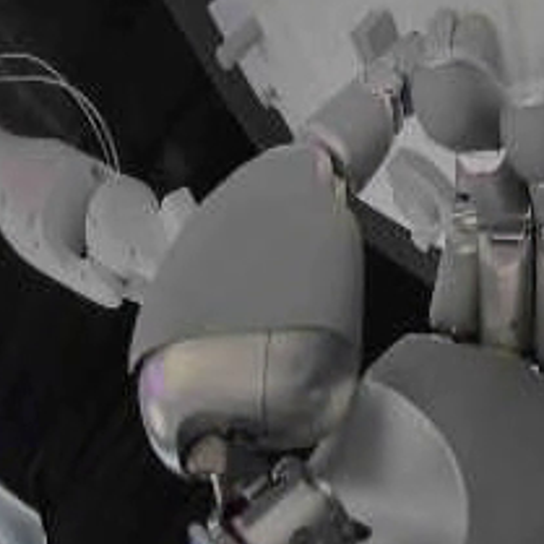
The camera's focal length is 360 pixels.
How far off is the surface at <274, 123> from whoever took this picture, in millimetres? 489 millimetres.
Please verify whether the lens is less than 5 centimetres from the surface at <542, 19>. No.
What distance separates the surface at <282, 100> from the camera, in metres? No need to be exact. 0.32 metres.
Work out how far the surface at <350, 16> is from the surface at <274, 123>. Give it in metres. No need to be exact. 0.35 metres.
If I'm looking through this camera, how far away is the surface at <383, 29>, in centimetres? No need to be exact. 12 centimetres.
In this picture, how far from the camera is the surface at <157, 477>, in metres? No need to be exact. 1.31 metres.
